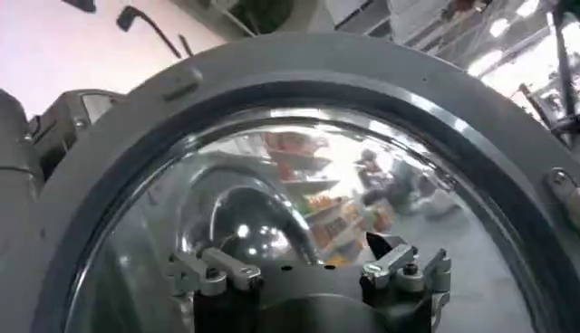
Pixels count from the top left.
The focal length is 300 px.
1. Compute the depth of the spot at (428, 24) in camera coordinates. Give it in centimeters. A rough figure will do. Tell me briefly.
The camera sees the spot at (428, 24) at a depth of 393 centimeters.
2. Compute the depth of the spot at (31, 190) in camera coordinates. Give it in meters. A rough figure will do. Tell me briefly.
From the viewpoint of this photo, the spot at (31, 190) is 0.38 meters away.
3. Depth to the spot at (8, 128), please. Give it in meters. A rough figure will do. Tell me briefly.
Seen from the camera, the spot at (8, 128) lies at a depth of 0.40 meters.
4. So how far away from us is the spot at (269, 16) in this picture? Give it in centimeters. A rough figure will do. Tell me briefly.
The range from the camera to the spot at (269, 16) is 424 centimeters.
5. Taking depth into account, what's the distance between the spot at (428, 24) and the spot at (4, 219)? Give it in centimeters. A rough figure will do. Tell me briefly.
The distance separating the spot at (428, 24) and the spot at (4, 219) is roughly 463 centimeters.
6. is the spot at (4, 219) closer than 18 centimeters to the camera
No
